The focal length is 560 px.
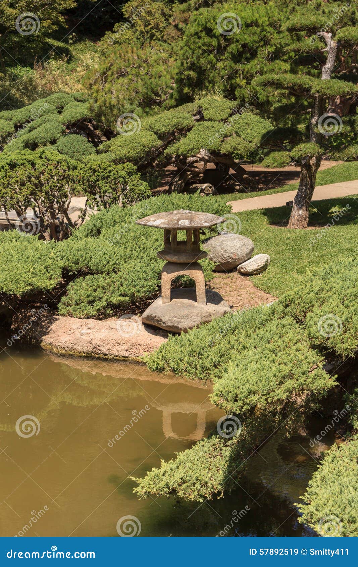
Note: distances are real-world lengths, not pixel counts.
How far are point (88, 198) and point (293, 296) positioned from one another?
29.2 ft

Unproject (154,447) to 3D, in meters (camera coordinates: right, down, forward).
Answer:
(-0.32, 2.15, 7.42)

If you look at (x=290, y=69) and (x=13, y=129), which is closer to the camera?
(x=290, y=69)

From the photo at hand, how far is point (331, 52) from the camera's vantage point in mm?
13078

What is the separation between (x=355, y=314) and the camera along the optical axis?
19.6 ft

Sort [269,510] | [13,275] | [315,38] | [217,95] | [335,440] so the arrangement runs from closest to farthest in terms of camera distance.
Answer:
[269,510] → [335,440] → [13,275] → [315,38] → [217,95]

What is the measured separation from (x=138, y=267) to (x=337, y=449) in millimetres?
6069

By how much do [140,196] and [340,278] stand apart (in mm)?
8756

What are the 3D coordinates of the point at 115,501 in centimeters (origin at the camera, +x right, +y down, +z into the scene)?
(-72, 244, 634)

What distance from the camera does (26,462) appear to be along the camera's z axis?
7.09 m

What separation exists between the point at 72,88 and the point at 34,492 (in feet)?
81.2

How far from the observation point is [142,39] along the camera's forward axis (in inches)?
1054

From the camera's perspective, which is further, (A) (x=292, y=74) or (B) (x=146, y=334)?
(A) (x=292, y=74)

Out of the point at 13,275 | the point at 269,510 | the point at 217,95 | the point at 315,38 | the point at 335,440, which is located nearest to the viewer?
the point at 269,510

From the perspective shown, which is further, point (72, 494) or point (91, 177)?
point (91, 177)

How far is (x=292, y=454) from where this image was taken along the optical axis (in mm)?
7176

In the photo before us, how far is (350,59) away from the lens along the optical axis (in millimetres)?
13109

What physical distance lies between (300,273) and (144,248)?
134 inches

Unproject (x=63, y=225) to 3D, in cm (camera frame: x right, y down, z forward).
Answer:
(-299, -151, 1468)

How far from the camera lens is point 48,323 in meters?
10.8

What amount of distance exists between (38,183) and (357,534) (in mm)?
11234

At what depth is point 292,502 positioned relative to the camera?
630cm

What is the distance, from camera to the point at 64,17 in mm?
39125
